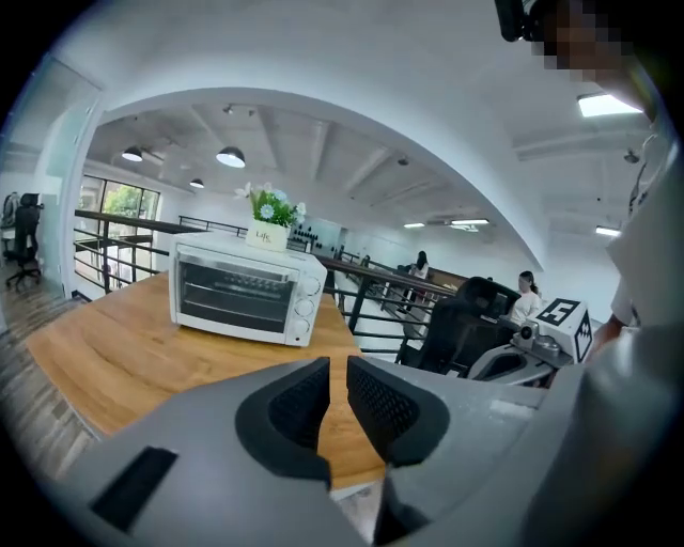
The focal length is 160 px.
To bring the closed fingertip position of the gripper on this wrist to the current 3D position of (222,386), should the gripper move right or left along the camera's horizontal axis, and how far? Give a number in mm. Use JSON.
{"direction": "left", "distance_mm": 66}

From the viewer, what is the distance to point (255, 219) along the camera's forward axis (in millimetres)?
433

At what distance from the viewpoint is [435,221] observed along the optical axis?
511.5 cm

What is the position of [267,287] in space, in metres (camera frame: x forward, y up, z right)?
(0.415, -0.038, -0.201)

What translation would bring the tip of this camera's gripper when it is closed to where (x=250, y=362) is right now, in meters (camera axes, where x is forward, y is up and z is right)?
(0.252, -0.181, -0.248)

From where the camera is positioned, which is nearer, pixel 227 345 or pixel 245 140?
pixel 227 345

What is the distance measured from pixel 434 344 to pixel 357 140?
404.3 cm

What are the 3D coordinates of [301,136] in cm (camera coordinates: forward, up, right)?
(312.3, 332.2, -95.4)

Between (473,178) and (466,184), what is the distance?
0.134 meters

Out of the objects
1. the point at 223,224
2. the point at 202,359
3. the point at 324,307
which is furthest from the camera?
the point at 223,224

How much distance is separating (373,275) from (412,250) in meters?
5.477

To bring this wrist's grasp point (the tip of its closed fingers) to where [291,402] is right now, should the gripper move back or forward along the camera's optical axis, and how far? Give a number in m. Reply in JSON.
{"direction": "back", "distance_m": 0.045}

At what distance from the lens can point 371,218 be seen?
607.8cm

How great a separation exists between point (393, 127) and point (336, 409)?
1.778m

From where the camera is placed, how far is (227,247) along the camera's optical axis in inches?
13.59

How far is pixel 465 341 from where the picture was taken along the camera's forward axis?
2.316ft

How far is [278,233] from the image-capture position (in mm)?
453

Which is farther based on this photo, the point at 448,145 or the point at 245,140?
the point at 245,140

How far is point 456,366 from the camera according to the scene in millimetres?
719

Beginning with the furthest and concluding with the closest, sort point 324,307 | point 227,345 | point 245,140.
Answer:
point 245,140
point 324,307
point 227,345

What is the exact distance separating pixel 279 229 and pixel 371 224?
609.2 centimetres

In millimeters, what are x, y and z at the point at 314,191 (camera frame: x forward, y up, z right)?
(5372, 2956, -963)

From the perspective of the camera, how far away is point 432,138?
1156mm

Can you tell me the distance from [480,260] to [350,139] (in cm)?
502.5

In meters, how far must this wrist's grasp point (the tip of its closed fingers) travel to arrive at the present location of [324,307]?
0.798

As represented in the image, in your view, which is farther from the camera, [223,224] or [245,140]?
[223,224]

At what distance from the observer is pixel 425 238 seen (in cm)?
583.4
